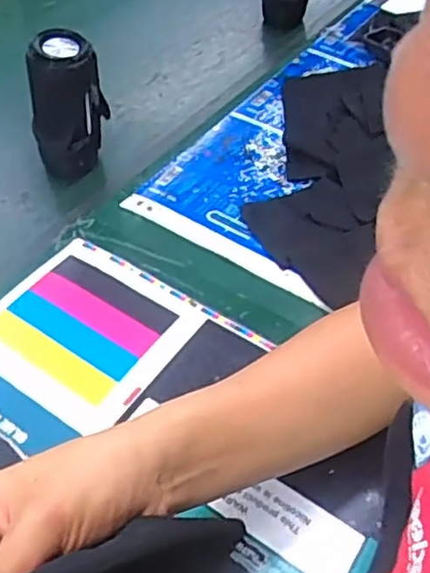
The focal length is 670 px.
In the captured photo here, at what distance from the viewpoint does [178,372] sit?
0.527 m

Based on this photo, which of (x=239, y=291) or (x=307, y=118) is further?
(x=307, y=118)

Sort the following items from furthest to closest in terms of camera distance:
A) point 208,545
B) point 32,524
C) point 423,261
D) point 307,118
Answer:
point 307,118 > point 208,545 > point 32,524 > point 423,261

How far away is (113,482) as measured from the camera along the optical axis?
310 millimetres

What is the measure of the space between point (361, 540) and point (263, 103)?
1.584 ft

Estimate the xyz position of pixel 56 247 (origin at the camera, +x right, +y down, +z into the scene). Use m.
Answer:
(-0.148, -0.037, 0.622)

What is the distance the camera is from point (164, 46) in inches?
33.35

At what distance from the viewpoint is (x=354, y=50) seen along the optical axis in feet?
2.673

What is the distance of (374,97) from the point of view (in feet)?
2.238

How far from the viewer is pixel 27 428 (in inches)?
19.58

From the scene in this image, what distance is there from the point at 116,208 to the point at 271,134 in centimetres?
19.0

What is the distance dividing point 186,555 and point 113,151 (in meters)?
0.488

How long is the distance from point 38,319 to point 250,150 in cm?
28.7

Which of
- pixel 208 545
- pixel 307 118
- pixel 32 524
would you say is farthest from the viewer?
pixel 307 118

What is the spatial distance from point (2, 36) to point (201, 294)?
1.808ft

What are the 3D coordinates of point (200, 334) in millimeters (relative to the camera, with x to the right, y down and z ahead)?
(-12, 38, 546)

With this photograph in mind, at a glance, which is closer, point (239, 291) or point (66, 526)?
point (66, 526)

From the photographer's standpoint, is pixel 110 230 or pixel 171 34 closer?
pixel 110 230

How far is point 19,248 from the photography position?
629 mm

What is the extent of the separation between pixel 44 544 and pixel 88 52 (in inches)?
18.24

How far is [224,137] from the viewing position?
71.5 cm

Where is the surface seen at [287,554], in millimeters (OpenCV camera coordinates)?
(46, 168, 436)

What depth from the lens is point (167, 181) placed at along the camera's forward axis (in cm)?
67.1
